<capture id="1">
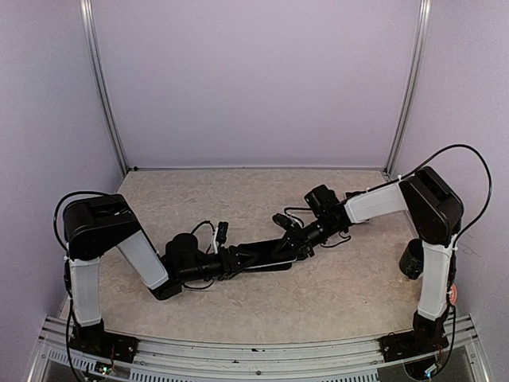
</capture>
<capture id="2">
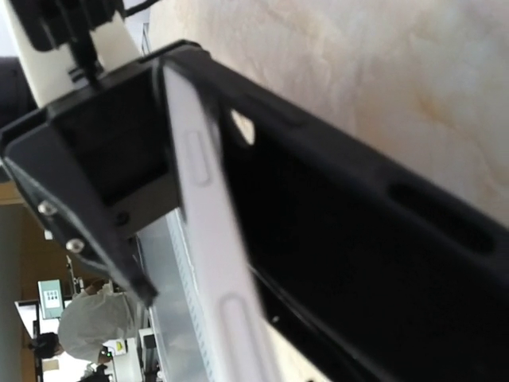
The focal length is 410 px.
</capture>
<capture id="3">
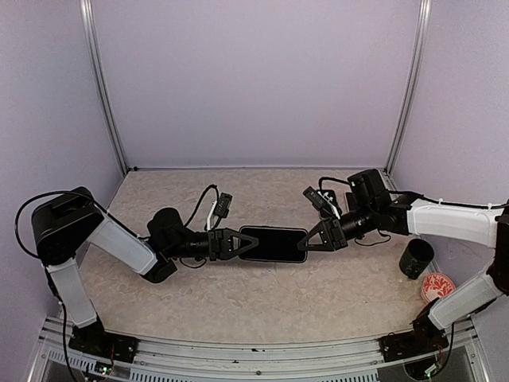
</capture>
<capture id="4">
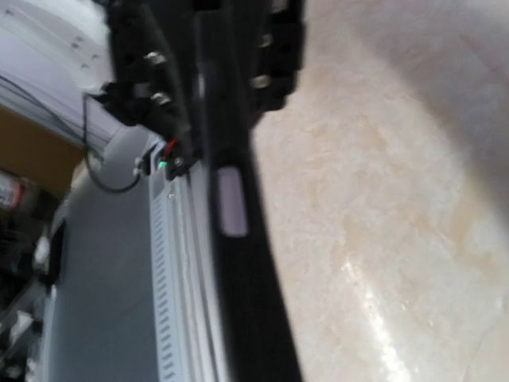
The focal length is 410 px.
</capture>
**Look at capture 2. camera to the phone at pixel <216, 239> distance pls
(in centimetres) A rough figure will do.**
7

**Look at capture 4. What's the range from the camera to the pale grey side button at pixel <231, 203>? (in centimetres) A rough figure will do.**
8

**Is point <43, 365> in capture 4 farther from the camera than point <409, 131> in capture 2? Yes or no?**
Yes

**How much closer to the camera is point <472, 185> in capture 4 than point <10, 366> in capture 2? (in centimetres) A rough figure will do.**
328

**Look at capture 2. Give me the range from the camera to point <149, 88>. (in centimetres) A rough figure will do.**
16

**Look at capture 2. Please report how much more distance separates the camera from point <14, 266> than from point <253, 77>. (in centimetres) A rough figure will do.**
361

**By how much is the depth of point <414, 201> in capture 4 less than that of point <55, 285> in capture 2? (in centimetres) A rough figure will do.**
332

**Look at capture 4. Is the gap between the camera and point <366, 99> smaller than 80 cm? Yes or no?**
Yes

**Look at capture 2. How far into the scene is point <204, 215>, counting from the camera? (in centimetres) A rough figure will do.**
7

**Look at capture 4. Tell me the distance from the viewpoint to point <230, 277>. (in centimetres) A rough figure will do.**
7

